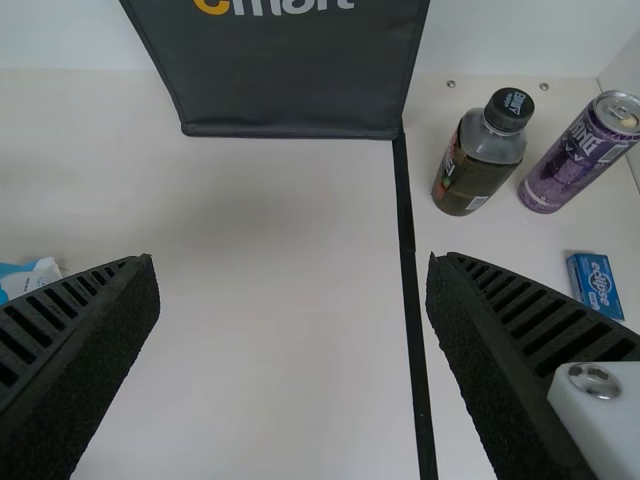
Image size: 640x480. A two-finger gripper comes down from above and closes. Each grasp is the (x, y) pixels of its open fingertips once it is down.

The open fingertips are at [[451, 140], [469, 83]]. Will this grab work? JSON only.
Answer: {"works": false, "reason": "misses"}

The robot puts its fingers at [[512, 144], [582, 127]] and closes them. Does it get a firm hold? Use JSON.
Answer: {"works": false, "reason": "finger_hits_object"}

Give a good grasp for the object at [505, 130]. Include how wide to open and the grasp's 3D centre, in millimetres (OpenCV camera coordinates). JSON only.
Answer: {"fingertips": [[458, 111], [537, 148]], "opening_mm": 81, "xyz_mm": [170, -106, 376]}

